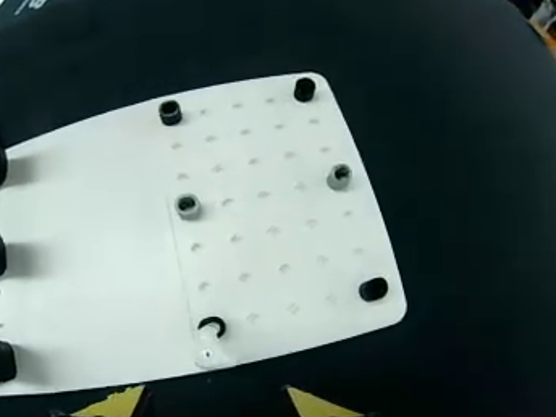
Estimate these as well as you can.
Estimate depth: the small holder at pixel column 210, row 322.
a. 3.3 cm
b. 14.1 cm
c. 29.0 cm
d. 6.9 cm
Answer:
b
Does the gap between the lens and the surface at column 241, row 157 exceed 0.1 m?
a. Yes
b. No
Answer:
a
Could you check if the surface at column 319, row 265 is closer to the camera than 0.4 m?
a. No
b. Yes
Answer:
b
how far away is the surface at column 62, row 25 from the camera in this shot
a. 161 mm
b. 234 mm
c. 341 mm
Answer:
b
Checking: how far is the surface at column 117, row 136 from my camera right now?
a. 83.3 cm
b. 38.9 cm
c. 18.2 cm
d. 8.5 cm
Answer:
c
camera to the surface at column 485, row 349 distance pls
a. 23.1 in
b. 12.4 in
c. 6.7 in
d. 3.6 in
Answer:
c
